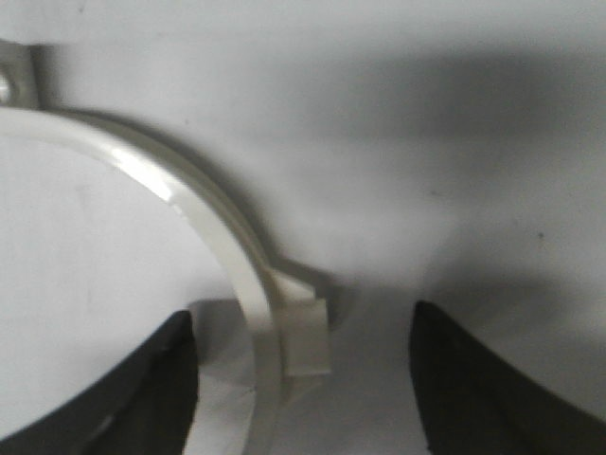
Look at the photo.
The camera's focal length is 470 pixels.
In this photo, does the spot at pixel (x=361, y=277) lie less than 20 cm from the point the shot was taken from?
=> yes
